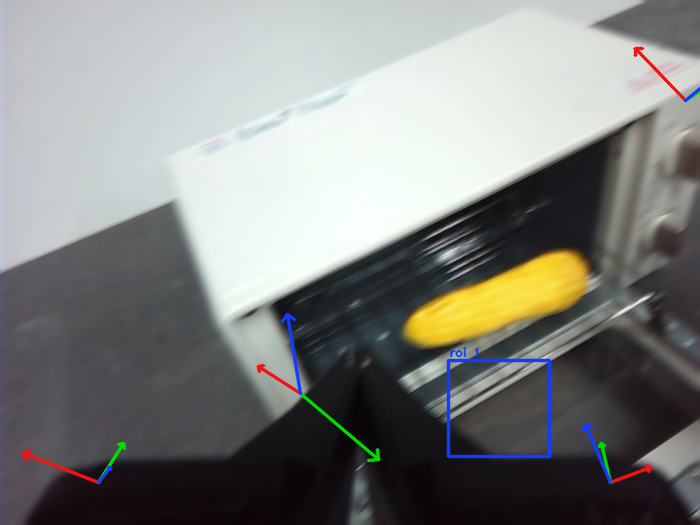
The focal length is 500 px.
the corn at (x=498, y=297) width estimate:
0.03 m.
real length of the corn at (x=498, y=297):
0.14 m.
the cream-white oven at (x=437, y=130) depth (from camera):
0.34 m.
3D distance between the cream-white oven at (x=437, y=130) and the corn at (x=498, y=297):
0.12 m.
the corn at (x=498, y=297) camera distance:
0.34 m.
